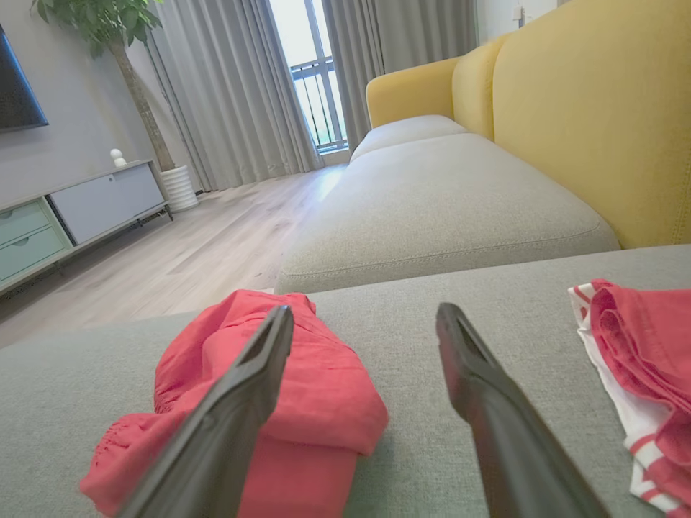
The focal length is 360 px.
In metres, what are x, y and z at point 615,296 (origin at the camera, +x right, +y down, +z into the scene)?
(0.157, 0.021, 0.196)

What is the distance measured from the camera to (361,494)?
0.567 ft

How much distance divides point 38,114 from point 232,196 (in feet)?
4.738

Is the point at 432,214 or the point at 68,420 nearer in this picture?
the point at 68,420

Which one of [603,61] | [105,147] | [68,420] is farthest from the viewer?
[105,147]

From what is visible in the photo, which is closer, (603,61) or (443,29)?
(603,61)

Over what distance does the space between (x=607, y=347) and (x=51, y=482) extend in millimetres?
374

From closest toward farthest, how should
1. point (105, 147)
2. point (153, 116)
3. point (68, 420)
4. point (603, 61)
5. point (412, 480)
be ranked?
point (412, 480), point (68, 420), point (603, 61), point (105, 147), point (153, 116)

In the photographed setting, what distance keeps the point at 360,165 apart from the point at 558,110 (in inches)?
25.32

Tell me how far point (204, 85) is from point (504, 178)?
3665mm

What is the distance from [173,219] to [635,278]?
318.9cm

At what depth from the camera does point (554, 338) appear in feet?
0.808

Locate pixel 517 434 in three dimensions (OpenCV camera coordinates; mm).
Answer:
(32, 32, 61)

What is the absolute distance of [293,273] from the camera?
600mm

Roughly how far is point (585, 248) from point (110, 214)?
106.49 inches

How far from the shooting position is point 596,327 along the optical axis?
0.210 m

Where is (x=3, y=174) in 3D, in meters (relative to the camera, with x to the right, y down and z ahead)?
(-2.010, -0.499, 2.126)

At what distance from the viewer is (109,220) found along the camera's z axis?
2385mm

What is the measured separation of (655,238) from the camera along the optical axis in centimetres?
47.0

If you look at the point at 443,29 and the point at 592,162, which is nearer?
the point at 592,162

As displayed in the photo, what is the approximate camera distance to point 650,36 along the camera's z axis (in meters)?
0.438

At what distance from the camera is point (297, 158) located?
3.761 meters

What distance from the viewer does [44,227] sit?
1.979 m
